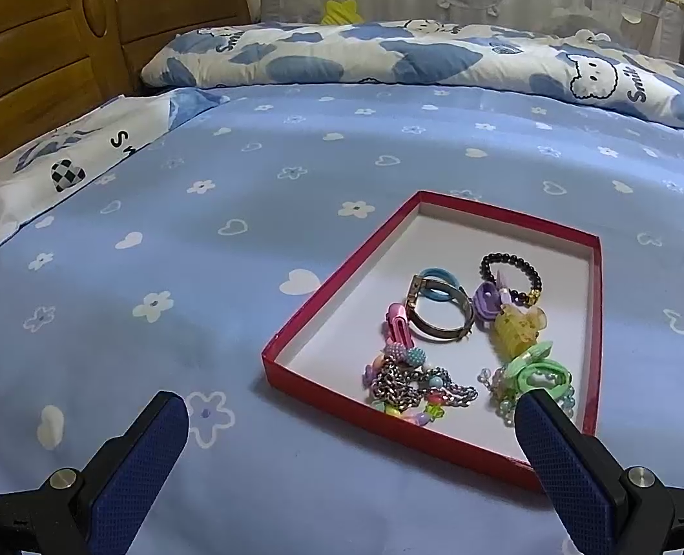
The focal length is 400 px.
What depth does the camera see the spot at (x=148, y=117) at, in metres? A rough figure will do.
The spot at (x=148, y=117) sits about 0.79 m away.
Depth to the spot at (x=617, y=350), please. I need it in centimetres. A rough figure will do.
Estimated at 27 cm.
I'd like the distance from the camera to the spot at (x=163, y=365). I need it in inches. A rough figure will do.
About 11 in.
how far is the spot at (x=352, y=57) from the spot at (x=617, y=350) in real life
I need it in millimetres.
They're about 1006 mm apart.
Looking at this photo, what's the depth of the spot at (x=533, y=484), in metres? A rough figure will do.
Roughly 0.18 m from the viewpoint.
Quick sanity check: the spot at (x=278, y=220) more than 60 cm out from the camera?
nope
